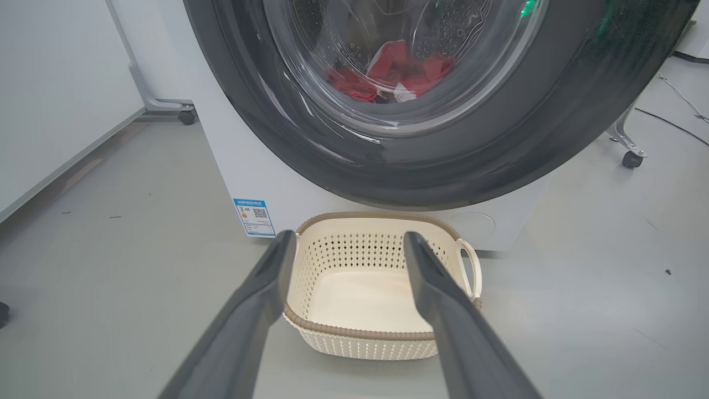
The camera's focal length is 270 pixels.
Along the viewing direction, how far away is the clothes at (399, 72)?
around 38.3 cm
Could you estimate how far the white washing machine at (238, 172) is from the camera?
around 47.3 cm
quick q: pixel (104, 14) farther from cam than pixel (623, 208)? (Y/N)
Y
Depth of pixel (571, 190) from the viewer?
around 69.4 cm
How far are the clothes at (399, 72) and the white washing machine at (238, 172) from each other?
around 31.2 cm
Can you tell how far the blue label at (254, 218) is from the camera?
around 55.8 cm
